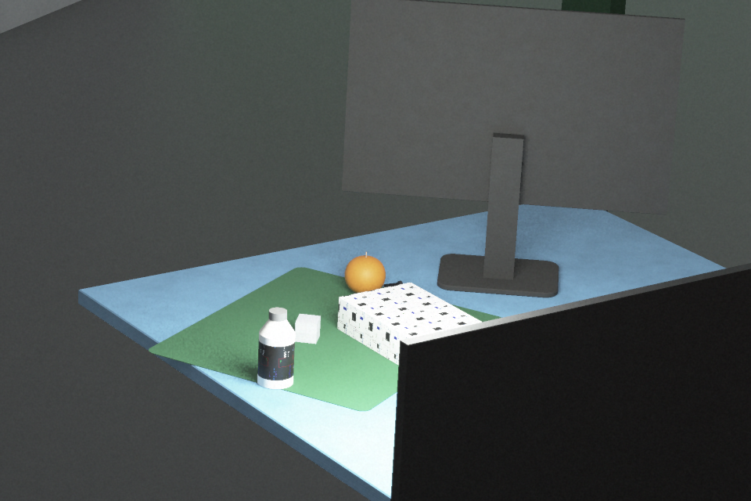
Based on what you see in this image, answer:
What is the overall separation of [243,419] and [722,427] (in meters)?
1.846

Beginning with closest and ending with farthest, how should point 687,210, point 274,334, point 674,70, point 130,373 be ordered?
point 274,334 < point 674,70 < point 130,373 < point 687,210

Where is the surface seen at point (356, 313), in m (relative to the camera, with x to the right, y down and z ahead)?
(-0.033, 0.108, 4.594)

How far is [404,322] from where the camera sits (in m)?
4.537

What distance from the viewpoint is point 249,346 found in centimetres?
455.8

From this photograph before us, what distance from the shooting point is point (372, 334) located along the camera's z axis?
179.61 inches

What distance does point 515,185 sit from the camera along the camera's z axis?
4832mm

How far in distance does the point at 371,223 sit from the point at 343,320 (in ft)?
8.623

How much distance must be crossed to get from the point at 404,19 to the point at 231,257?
7.430ft

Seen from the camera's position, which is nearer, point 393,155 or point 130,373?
point 393,155

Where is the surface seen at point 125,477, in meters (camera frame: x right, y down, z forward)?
(-0.530, 0.482, 5.687)

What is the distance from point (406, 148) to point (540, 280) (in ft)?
1.139

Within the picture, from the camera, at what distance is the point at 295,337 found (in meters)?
4.586

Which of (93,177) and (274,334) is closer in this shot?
(274,334)

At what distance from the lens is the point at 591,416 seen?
164.66 inches

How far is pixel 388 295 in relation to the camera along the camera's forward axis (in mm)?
4649

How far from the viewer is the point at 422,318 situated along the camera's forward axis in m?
4.558
